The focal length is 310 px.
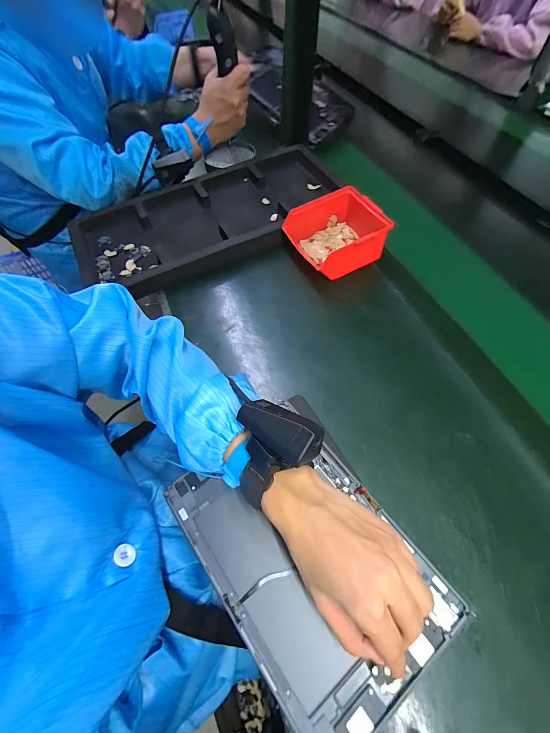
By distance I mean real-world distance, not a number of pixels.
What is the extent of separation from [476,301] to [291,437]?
1.523 feet

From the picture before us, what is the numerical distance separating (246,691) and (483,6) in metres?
2.068

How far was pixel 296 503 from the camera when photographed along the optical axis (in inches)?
9.93

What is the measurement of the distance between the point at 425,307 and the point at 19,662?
1.809ft

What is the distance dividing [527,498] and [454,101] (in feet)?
3.890

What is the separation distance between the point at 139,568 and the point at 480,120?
1.392 m

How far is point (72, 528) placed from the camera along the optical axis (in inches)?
9.82

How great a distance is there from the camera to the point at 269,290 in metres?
0.490

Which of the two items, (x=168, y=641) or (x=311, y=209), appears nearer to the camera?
(x=168, y=641)

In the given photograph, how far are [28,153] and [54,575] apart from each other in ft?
1.975

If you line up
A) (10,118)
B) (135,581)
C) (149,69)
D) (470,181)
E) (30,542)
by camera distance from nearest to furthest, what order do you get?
(30,542) < (135,581) < (10,118) < (470,181) < (149,69)

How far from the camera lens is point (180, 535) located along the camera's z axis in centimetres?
38.9

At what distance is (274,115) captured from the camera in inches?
28.94

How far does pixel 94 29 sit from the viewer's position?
70.1cm

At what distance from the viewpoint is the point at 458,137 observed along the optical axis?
1.034m

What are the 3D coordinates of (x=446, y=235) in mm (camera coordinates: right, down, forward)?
(315, -241, 568)

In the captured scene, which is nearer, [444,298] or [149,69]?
[444,298]

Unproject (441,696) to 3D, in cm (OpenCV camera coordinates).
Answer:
(14.0, 27.7, 25.9)

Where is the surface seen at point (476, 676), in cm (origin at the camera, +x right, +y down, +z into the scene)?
(17.4, 26.7, 26.6)

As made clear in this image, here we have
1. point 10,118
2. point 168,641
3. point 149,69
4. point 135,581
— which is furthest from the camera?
point 149,69

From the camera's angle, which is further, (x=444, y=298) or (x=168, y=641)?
(x=444, y=298)

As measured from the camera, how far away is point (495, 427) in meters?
0.375

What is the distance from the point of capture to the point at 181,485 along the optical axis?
32.7 cm
